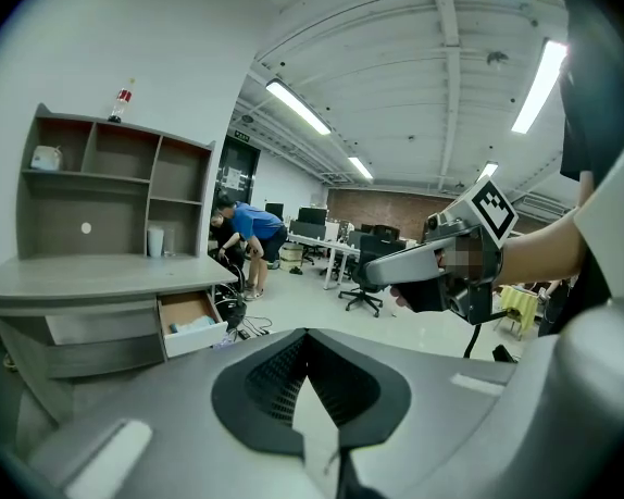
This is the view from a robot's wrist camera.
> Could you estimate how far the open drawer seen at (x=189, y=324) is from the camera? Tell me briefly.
The camera sees the open drawer seen at (x=189, y=324) at a depth of 0.44 m.
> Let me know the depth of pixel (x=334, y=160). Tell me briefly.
Looking through the camera, pixel (x=334, y=160) is about 4.22 m away.
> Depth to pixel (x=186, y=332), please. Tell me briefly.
Relative to the camera, pixel (x=186, y=332) sits at a depth of 0.38 m.
